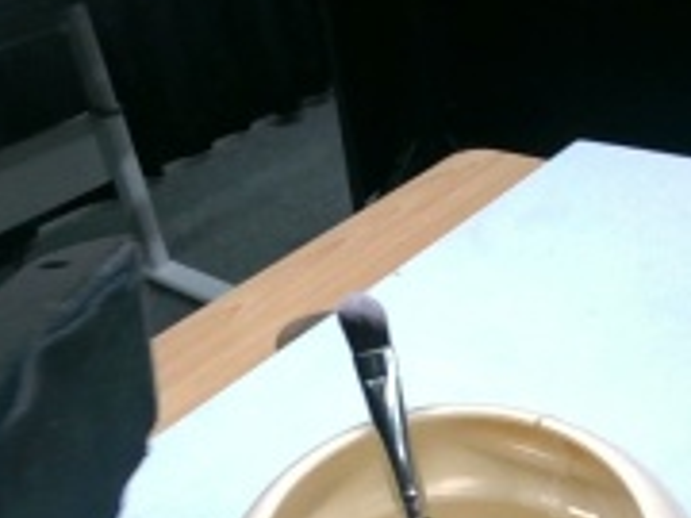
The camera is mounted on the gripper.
Seen from the camera, pixel (554,59) lies at a depth of 1083 millimetres.
Between pixel (239,147) and pixel (324,201), the one closer to the camera is pixel (324,201).
Of pixel (573,67) and pixel (285,343), the camera is farther from pixel (573,67).
The estimated depth of pixel (662,182) from the camera is 509 millimetres.
In camera coordinates, pixel (573,9) has a depth of 1028 millimetres.
